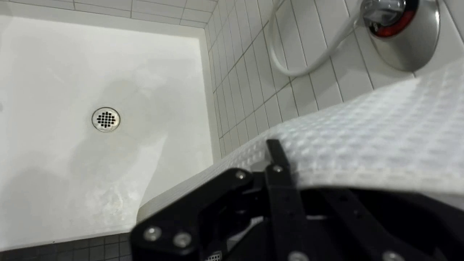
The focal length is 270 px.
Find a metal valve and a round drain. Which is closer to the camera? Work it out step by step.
Metal valve: pixel (409, 47), depth ≈ 46.1 cm
Round drain: pixel (105, 119), depth ≈ 121.8 cm
Compare the depths: 46.1 < 121.8
Closer to the camera: metal valve
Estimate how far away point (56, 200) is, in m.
1.033
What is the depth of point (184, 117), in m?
1.372
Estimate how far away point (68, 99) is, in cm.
118.7
